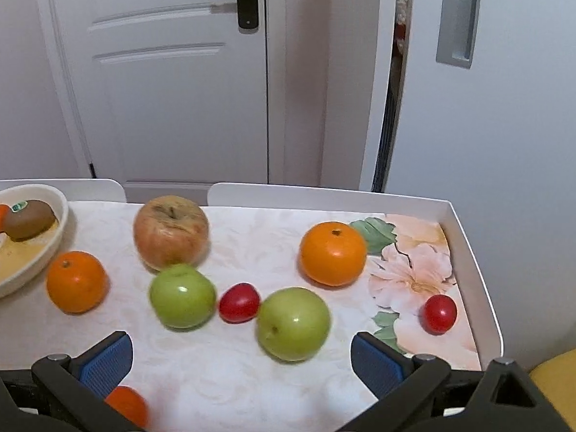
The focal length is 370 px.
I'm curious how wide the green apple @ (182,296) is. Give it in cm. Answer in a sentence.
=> A grasp on the green apple @ (182,296) requires a jaw opening of about 5.1 cm.
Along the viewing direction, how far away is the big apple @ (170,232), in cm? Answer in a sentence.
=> In this image, the depth of the big apple @ (170,232) is roughly 30.7 cm.
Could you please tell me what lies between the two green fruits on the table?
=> A small red fruit lies between the two green fruits.
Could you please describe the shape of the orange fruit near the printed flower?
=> It is round, like a ball.
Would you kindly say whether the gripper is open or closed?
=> The gripper is open, with its two jaws spread apart.
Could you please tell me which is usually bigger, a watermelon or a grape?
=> A watermelon.
